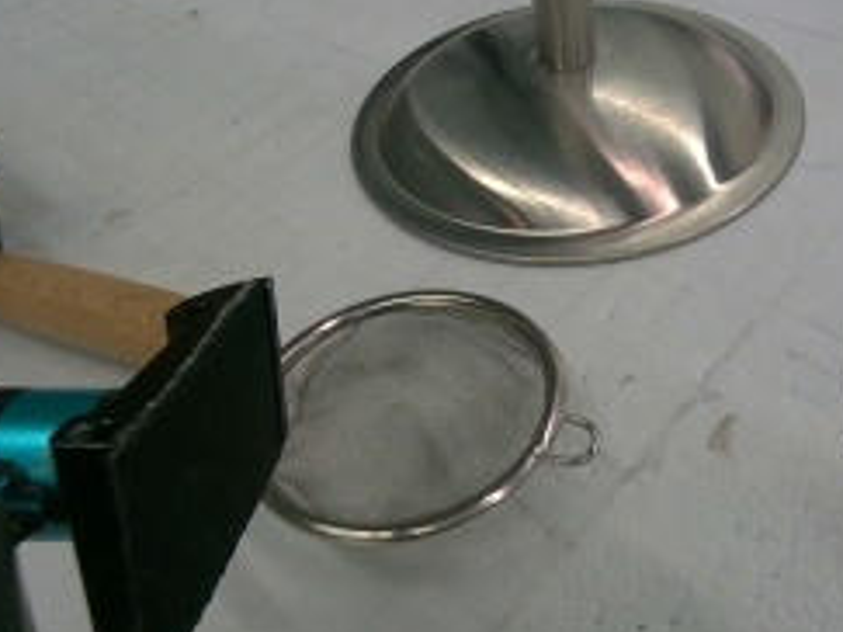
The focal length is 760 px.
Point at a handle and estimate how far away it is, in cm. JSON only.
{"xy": [78, 307], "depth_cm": 19.0}
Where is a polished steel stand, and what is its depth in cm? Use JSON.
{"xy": [584, 126], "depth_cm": 22.8}
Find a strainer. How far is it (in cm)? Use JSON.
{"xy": [424, 373], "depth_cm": 18.3}
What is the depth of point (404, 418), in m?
0.174
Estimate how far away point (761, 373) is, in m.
0.169
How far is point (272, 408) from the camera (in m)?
0.095
